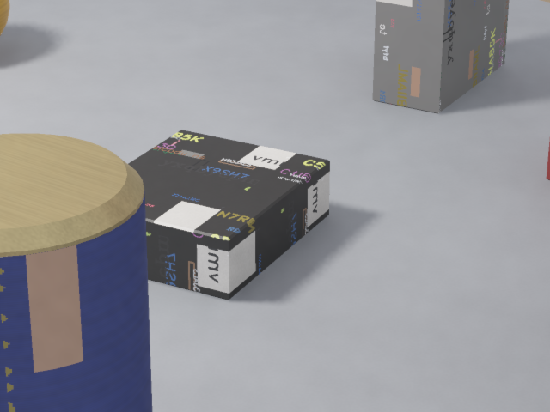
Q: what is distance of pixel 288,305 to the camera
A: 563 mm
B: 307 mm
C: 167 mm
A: A
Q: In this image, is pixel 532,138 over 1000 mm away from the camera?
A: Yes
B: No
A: B
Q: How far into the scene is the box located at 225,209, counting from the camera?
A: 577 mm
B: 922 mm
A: A
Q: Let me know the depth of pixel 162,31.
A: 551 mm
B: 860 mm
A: B
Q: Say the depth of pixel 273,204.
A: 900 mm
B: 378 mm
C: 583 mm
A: C
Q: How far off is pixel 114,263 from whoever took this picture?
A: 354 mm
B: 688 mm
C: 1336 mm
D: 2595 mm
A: A
